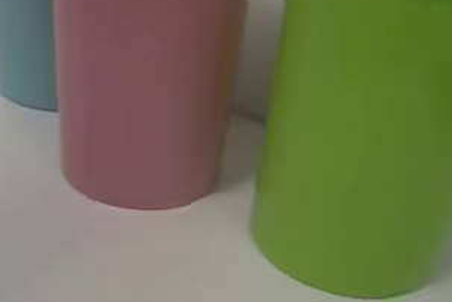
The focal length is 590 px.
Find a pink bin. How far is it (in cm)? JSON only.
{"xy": [148, 21], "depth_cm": 41.0}
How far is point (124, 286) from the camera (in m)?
0.422
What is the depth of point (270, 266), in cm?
45.1
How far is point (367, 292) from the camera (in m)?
0.421
